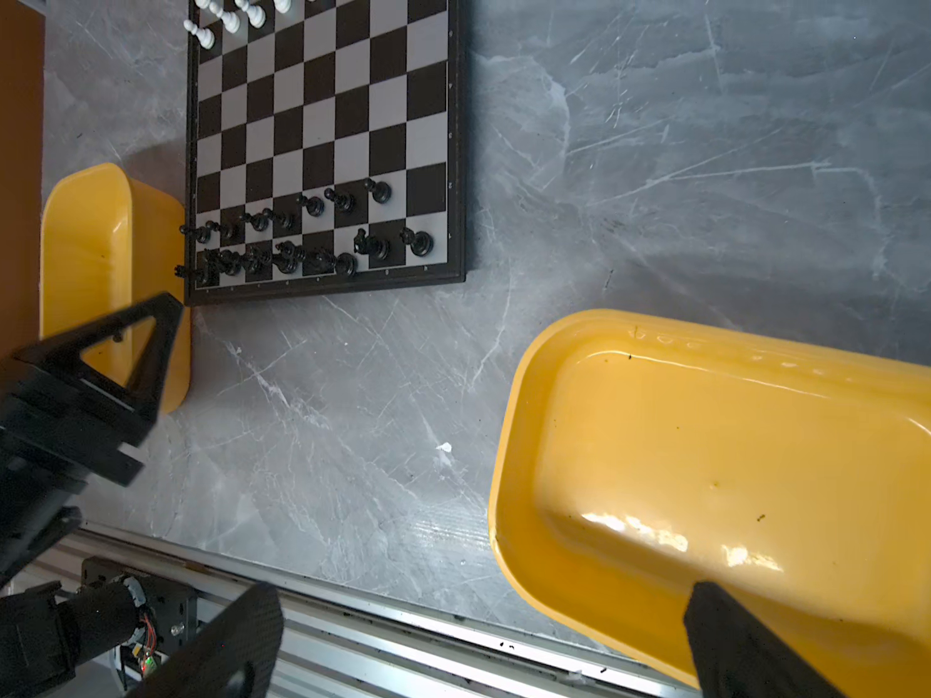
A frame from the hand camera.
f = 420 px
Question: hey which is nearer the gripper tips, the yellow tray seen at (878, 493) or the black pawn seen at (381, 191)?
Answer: yellow tray

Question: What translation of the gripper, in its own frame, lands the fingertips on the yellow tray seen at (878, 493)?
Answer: right 8.6 inches, down 3.0 inches, forward 4.4 inches

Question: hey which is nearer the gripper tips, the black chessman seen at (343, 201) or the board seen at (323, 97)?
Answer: black chessman

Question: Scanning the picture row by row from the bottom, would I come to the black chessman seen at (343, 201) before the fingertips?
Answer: no

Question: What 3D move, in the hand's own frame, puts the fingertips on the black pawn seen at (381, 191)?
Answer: left 3.0 inches, up 2.0 inches, forward 11.6 inches

